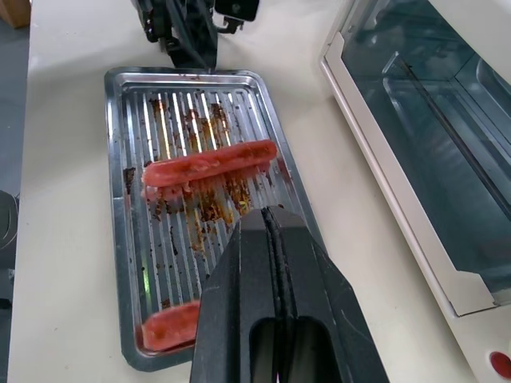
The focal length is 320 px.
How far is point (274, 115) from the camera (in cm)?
30.9
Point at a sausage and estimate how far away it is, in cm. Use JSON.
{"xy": [180, 171], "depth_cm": 23.0}
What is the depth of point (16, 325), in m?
0.183
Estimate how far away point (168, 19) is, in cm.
27.7
